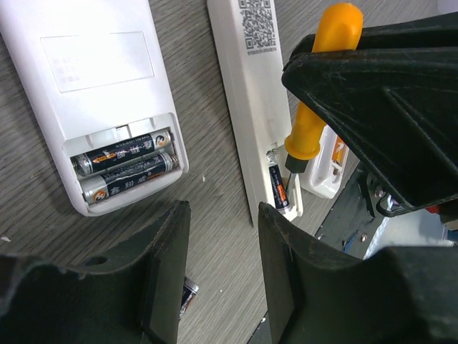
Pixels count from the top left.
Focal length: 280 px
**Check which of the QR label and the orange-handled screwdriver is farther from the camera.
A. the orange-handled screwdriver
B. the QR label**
B

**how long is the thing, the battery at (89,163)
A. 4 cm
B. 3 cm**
A

